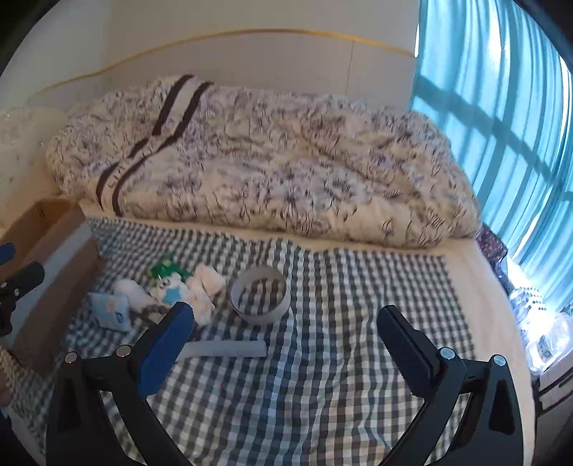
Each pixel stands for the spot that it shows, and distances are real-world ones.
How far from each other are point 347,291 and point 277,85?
1019mm

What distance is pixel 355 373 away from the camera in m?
0.221

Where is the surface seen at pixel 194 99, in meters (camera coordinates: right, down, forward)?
(-0.346, -0.535, 0.663)

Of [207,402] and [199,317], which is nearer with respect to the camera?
[207,402]

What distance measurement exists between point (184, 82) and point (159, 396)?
95.7 cm

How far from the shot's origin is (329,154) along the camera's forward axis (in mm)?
519

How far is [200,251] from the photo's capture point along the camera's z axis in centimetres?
37.8

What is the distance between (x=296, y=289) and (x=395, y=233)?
209 millimetres

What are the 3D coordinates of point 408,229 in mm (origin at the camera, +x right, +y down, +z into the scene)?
(226, -21, 365)

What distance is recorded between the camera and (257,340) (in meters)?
0.262

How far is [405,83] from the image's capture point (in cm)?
76.6

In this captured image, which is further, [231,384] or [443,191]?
[443,191]

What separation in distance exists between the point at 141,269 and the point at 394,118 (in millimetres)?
726

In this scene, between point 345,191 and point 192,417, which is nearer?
point 192,417

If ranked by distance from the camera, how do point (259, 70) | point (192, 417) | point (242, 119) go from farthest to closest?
1. point (259, 70)
2. point (242, 119)
3. point (192, 417)

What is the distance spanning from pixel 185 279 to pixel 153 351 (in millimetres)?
263

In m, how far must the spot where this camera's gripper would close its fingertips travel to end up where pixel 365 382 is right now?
0.176

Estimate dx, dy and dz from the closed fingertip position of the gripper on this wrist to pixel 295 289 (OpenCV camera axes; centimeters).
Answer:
(1.4, 3.6, 19.8)

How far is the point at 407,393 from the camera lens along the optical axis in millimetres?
195

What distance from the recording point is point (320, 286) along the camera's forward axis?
0.329m

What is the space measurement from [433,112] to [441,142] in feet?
2.047

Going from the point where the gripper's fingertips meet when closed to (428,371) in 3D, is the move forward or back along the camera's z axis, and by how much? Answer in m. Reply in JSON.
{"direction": "back", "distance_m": 0.073}

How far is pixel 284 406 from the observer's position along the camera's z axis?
194 millimetres

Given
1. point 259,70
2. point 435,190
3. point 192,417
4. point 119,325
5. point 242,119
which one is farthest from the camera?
point 259,70

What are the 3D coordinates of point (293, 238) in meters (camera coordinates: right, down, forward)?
(0.013, -0.004, 0.411)

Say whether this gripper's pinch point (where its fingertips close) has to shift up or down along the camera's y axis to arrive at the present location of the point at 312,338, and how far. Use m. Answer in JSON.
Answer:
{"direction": "down", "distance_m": 0.090}

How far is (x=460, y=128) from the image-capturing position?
85.4cm
